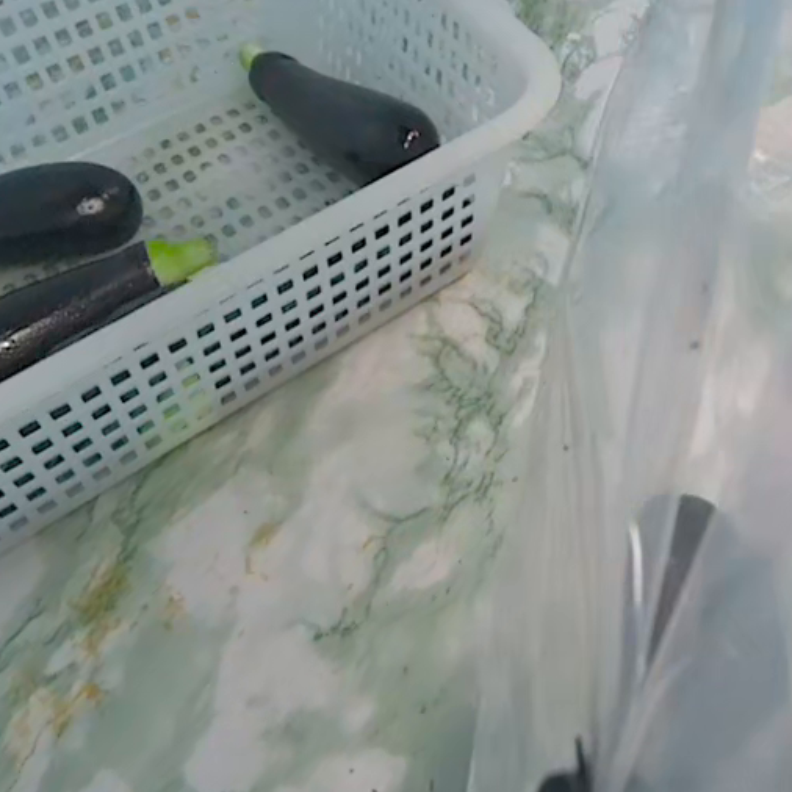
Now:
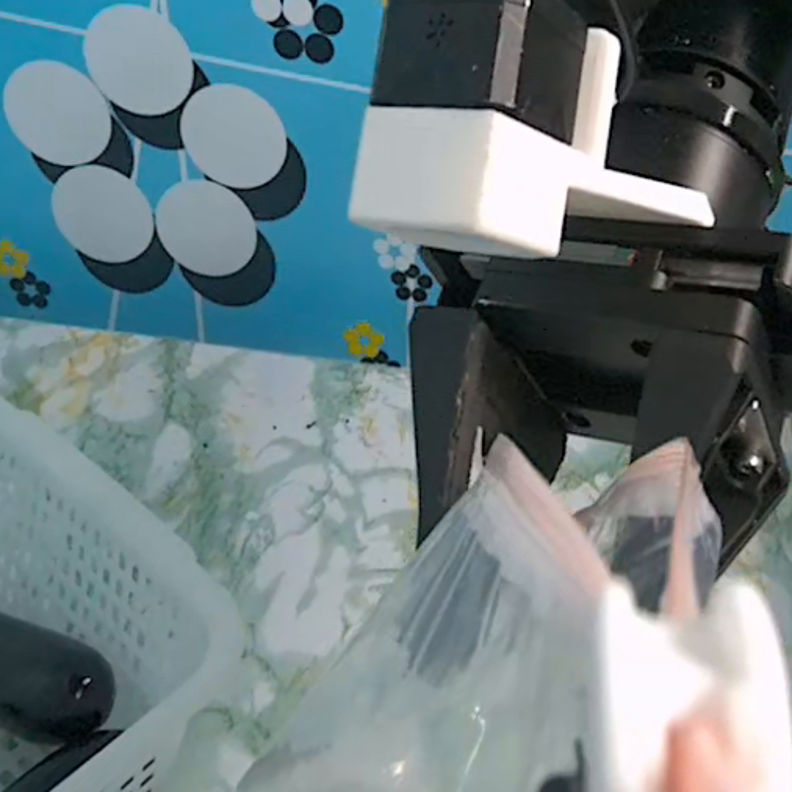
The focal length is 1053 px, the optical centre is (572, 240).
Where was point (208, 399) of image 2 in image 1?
out of view
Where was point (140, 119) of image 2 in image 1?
out of view
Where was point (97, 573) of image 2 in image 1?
[422, 35]
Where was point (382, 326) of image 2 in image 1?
out of view
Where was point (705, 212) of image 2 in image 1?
out of view
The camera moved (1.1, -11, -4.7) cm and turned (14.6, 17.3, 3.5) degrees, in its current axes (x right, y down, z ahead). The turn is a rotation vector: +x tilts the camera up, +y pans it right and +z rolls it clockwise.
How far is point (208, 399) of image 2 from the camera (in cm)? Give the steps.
Same point in image 1: out of view, so can't triangulate
Estimated depth ≈ 73.9 cm
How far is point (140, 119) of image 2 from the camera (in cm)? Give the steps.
Same point in image 1: out of view, so can't triangulate
Estimated depth ≈ 79.2 cm
